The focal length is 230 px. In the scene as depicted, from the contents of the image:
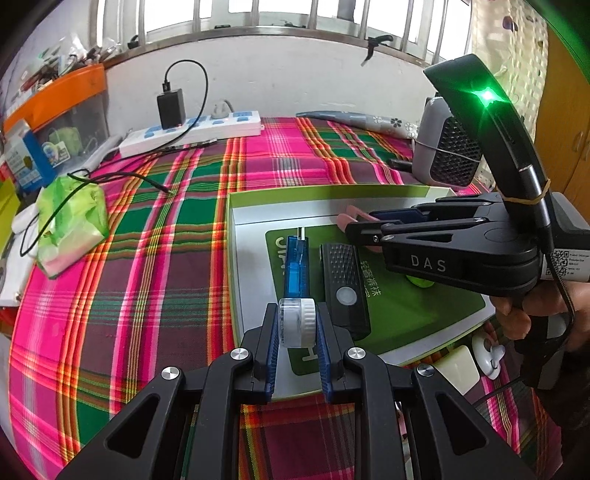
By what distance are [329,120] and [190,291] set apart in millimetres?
422

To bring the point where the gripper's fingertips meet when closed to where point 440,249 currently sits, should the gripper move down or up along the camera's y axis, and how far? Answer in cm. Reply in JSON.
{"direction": "up", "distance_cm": 3.6}

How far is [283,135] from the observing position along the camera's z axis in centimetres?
33.9

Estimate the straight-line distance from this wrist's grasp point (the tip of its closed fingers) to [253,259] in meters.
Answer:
0.06

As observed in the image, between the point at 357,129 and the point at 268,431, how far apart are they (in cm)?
47.6

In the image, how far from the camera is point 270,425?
0.322 feet

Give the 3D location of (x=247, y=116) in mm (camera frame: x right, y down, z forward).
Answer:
(-79, -230, 334)

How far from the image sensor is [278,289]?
155 mm

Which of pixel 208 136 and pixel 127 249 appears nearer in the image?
pixel 127 249

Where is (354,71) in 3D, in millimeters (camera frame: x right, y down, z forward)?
(156, -468, 441)

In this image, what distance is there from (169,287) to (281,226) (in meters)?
0.10

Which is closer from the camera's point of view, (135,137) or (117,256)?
(117,256)

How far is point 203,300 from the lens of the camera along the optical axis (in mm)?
145

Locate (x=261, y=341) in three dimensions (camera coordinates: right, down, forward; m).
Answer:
(-0.013, 0.037, 0.087)

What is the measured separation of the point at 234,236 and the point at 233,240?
17mm

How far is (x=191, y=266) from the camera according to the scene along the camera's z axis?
0.533 ft

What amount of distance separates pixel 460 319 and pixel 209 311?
0.633ft

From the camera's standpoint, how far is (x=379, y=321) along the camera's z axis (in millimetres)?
143

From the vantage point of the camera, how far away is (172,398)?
0.05 metres

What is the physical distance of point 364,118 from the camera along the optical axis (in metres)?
0.38

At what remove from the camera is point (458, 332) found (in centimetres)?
13.7

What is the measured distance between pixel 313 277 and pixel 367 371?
0.10 metres

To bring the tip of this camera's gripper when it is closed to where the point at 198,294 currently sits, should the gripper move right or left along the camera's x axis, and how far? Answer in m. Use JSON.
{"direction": "left", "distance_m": 0.067}

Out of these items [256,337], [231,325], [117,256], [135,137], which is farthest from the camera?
[135,137]

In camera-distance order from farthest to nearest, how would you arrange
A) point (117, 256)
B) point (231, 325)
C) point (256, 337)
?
point (117, 256) > point (231, 325) > point (256, 337)

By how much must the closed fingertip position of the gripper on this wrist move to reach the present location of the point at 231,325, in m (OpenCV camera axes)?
(-0.040, 0.013, 0.005)

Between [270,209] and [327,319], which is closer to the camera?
[327,319]
